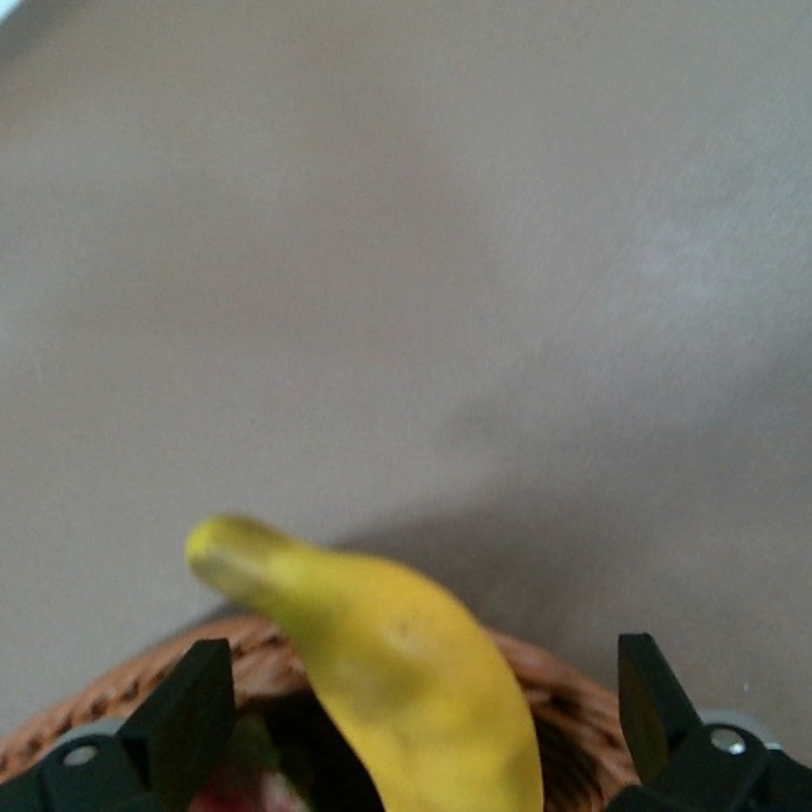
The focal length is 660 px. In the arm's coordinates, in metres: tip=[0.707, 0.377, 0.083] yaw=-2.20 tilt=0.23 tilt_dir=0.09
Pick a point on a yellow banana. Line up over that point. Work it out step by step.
Yellow banana: at (415, 684)
Spot straight below the gripper: (426, 647)
Offset right in the image ≈ 0.004 m
Offset up in the image ≈ 0.001 m
Image right, in the arm's axes = (cos(yaw), sin(yaw)) = (cos(-2.20), sin(-2.20)) = (-0.589, -0.808)
Image up, in the arm's axes = (-sin(yaw), cos(yaw)) = (0.808, -0.589)
Move = offset right × image right + offset up × image up = 0.004 × (-0.589, -0.808) + 0.001 × (0.808, -0.589) = (-0.002, -0.004) m
Goal = tip + move = (0.707, 0.377) + (-0.002, -0.004) = (0.705, 0.373) m
Length of the move = √((-0.002)² + (-0.004)²) = 0.004 m
Already lined up (within 0.02 m)? 0.004 < 0.02, so yes
